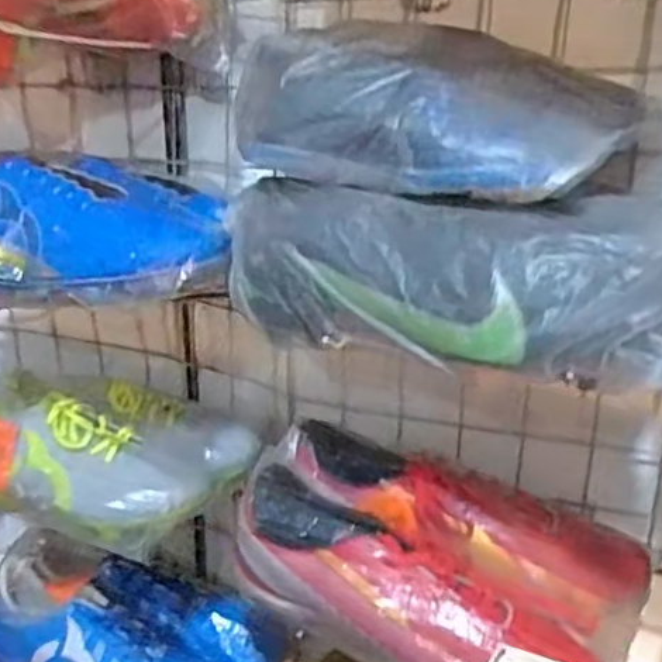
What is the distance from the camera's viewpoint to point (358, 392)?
68.6 centimetres

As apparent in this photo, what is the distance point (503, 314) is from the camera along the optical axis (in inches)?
16.99

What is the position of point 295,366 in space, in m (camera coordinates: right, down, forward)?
(-0.033, 0.033, 0.700)

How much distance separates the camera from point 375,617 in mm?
498

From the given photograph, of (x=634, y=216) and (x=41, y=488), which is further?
(x=41, y=488)

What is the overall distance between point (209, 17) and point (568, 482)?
43.2cm

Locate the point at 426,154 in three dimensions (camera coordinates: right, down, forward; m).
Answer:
(0.050, -0.094, 0.458)

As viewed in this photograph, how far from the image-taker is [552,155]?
444 millimetres

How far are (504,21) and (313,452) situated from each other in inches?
12.68

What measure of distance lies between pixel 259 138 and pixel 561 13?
0.218 m

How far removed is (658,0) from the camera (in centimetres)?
54.0

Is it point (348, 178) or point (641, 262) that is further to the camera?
point (348, 178)

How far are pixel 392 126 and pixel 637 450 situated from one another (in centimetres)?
31.7

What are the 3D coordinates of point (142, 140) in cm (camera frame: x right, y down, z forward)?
(-16.7, -16.6, 71.7)

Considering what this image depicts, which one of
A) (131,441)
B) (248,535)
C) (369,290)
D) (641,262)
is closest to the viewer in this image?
(641,262)

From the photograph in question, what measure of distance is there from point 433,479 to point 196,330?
27.0 cm

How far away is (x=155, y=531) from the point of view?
566mm

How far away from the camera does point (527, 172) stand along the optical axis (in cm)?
43.9

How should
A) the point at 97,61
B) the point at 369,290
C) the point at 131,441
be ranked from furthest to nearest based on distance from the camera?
the point at 97,61, the point at 131,441, the point at 369,290

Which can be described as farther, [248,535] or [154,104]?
[154,104]

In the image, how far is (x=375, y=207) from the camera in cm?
47.6

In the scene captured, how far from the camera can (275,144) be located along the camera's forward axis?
19.71 inches

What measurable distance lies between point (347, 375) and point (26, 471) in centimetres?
27.6
